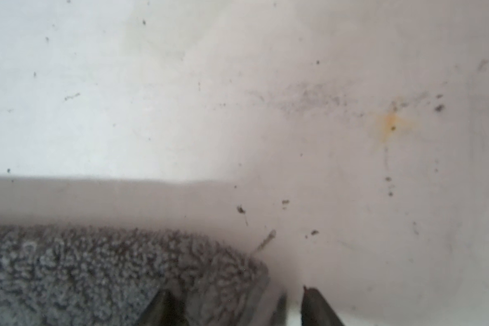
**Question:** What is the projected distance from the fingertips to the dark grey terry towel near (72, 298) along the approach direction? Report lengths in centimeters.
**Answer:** 1.1 cm in the pointing direction.

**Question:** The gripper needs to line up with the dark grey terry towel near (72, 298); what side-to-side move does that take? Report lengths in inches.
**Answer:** Something like 2.5 in to the left.

